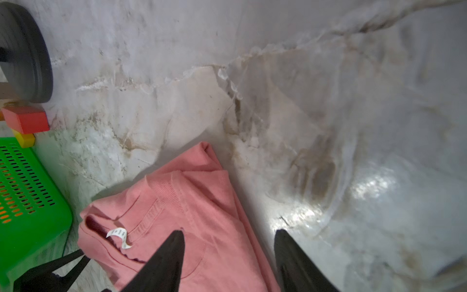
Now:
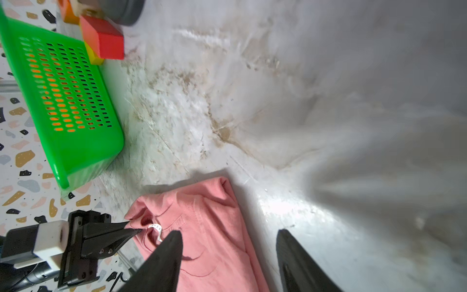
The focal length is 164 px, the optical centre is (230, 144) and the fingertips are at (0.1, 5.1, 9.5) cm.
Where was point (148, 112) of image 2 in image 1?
[79, 164]
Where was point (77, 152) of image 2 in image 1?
[18, 244]
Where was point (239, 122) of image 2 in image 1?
[132, 129]
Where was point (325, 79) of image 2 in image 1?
[153, 77]
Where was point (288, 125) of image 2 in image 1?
[152, 114]
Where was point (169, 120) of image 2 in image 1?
[94, 159]
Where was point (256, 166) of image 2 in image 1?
[153, 155]
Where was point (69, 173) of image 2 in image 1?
[11, 269]
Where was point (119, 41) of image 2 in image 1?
[41, 116]
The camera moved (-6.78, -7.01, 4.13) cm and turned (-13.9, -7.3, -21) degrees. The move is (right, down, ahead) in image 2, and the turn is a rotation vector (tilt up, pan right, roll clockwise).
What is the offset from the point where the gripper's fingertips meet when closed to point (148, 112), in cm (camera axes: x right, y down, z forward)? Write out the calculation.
Same point in image 1: (79, 164)
Lens distortion: small, but non-square pixels can throw off triangulation
Depth by eye: about 21.8 cm
Right of the camera: about -10.9 cm
Down from the camera: about -4.0 cm
From the fingertips = (right, down, depth) - fingertips = (-10.9, -4.0, 21.8) - (0.1, 5.1, 9.5) = (-11.0, -9.1, 12.3) cm
Would closing now pinch that exact spot? no
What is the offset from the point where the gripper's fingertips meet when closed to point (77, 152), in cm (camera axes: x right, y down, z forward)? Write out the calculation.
Same point in image 1: (18, 244)
Lens distortion: small, but non-square pixels can throw off triangulation
Depth by eye: about 23.3 cm
Right of the camera = (x - centre x) * depth / focal length = (77 - 230) * 23.3 / 164 = -21.7 cm
Down from the camera = (y - centre y) * depth / focal length = (152 - 144) * 23.3 / 164 = 1.1 cm
From the fingertips = (right, down, depth) - fingertips = (-21.7, 1.1, 23.3) - (0.1, 5.1, 9.5) = (-21.8, -4.0, 13.8) cm
Would closing now pinch that exact spot? no
